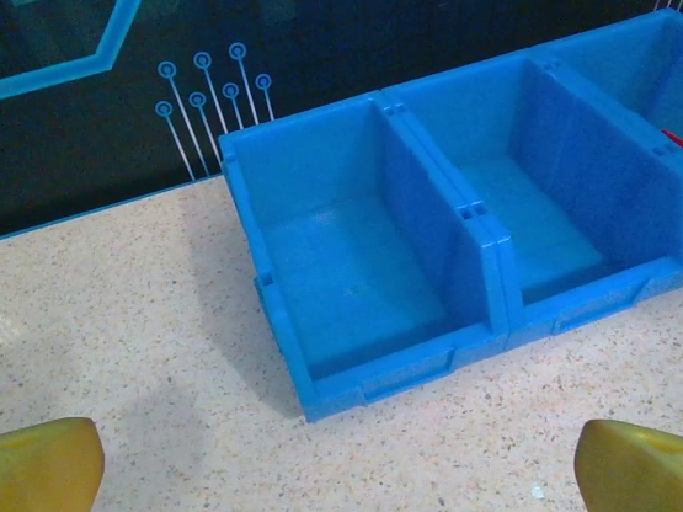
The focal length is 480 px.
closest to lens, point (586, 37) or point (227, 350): point (227, 350)
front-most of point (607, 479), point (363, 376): point (607, 479)
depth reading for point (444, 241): 37 cm
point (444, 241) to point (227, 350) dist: 20 cm
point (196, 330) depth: 42 cm
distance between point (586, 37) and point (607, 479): 50 cm
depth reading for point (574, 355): 38 cm
